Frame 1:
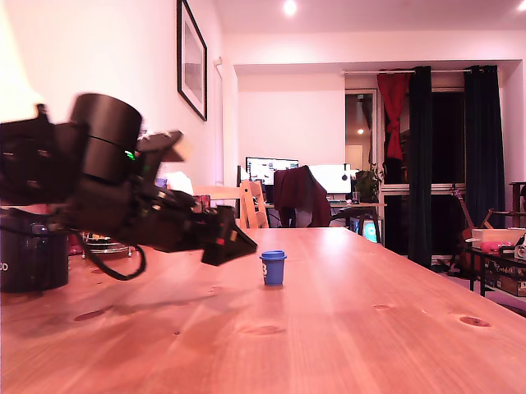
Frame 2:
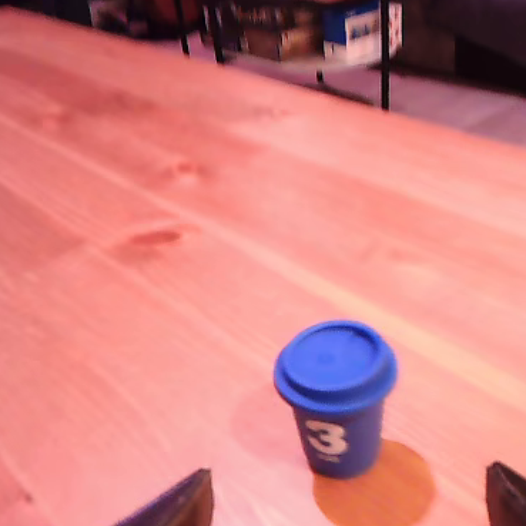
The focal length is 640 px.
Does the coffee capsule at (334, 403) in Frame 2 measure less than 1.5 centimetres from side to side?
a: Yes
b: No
b
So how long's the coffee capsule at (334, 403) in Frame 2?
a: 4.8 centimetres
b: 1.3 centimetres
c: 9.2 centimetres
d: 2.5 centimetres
a
